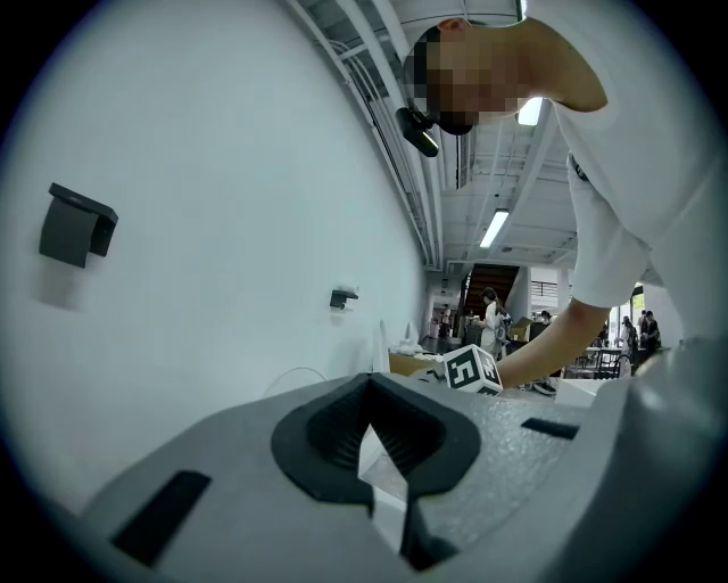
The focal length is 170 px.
Determine whether the surface at 338,300 is positioned at a distance of less than 0.68 m from the camera. No.
At what distance from the camera does the surface at 267,352 appear? I need it in meters. Roughly is fine. Reply in plain English. Seen from the camera, the surface at 267,352 lies at a depth of 0.6 m.
In the actual world, the surface at 374,289 is how far from the surface at 408,308? I need it in meters. Roughly is fine. Reply in plain English. distance from the surface at 374,289 to the surface at 408,308 is roughly 1.7 m
Depth estimate for the surface at 411,228, please. I need it in meters. Roughly is fine. Reply in plain English. In this image, the depth of the surface at 411,228 is roughly 2.8 m.
